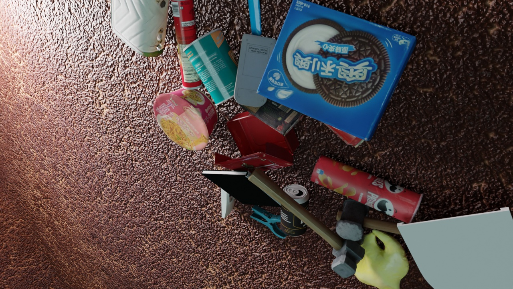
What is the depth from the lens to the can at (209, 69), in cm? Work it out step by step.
Opposite edges: (199, 37), (233, 96)
Actual size across the line of sight ≈ 15.7 cm
Size in pixels = √((233 − 199)² + (96 − 37)²) = 68 px
Focal length ≈ 370 px
Distance from the camera = focal length × actual size ÷ size in pixels = 370 × 15.7 ÷ 68 = 85.4 cm
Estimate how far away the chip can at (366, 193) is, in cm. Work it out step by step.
Opposite edges: (313, 168), (417, 210)
Actual size across the line of sight ≈ 24.9 cm
Size in pixels = √((417 − 313)² + (210 − 168)²) = 112 px
Distance from the camera = focal length × actual size ÷ size in pixels = 370 × 24.9 ÷ 112 = 82.3 cm
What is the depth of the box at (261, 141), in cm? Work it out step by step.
Opposite edges: (214, 156), (292, 156)
Actual size across the line of sight ≈ 19.0 cm
Size in pixels = 292 − 214 = 78 px
Distance from the camera = focal length × actual size ÷ size in pixels = 370 × 19.0 ÷ 78 = 90.1 cm
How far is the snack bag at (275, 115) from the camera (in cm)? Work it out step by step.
Opposite edges: (241, 105), (286, 134)
Actual size across the line of sight ≈ 11.9 cm
Size in pixels = √((286 − 241)² + (134 − 105)²) = 54 px
Distance from the camera = focal length × actual size ÷ size in pixels = 370 × 11.9 ÷ 54 = 81.5 cm
